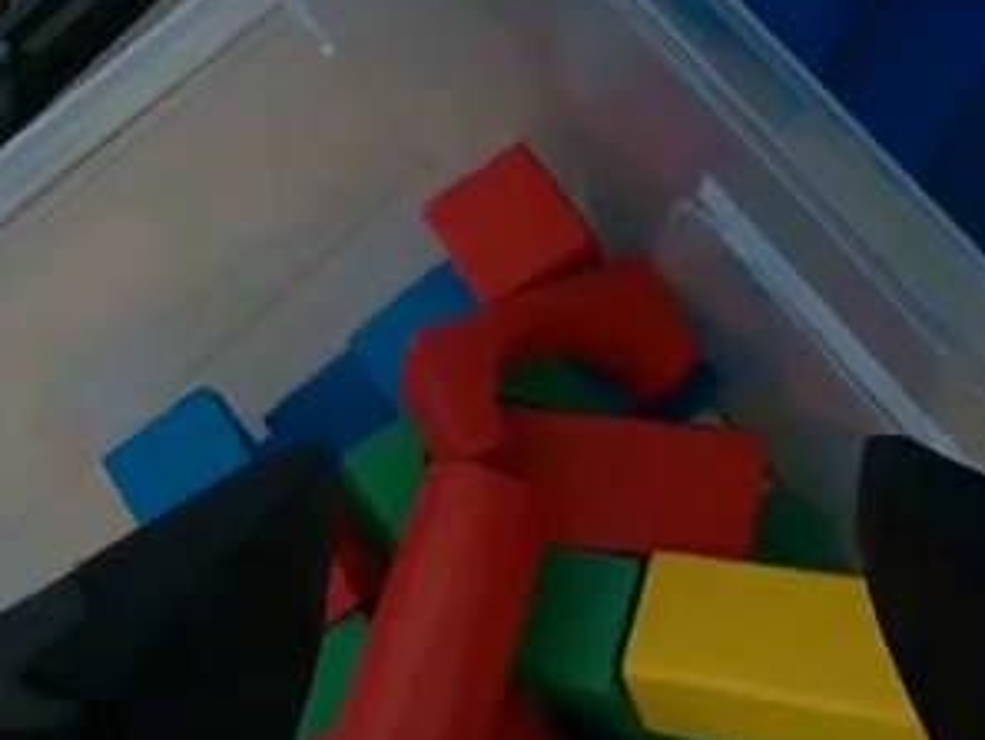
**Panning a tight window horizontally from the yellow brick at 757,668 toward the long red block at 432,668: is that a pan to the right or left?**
left

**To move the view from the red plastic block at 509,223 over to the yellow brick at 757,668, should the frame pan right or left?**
right

